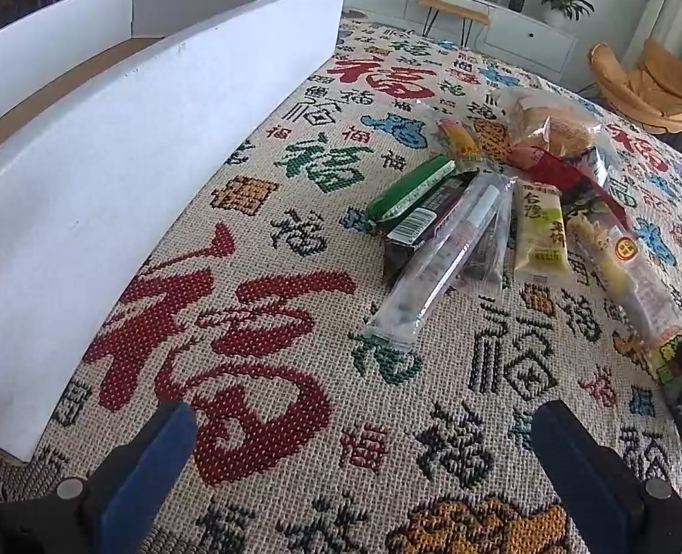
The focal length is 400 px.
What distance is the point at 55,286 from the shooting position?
0.12 meters

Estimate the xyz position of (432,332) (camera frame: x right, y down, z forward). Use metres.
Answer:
(0.045, 0.027, 0.192)

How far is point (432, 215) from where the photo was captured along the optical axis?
0.22 meters

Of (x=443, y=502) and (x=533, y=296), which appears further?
(x=533, y=296)

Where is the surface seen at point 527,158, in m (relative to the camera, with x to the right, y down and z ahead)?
(0.152, -0.099, 0.291)

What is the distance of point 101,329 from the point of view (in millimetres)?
165

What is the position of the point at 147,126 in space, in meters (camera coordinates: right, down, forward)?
(-0.088, -0.069, 0.156)

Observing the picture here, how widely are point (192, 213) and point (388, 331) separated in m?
0.13

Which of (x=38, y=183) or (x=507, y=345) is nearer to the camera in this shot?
(x=38, y=183)

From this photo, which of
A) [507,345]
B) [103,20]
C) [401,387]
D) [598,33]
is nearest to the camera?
[401,387]

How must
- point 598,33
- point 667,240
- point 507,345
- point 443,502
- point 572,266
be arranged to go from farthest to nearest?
point 598,33
point 667,240
point 572,266
point 507,345
point 443,502

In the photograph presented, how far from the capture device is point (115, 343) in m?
0.16

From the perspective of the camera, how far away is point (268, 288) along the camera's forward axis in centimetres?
19.6

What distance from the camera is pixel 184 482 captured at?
12.9 cm

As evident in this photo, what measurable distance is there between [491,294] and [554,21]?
2891mm

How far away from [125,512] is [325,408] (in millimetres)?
104

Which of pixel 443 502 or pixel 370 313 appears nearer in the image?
pixel 443 502

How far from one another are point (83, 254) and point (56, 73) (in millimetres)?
383

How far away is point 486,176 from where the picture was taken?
0.24 m

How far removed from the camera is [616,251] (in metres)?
0.22

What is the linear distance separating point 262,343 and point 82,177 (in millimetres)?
106

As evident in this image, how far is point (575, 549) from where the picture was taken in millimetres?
121

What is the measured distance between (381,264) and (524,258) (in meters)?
0.09
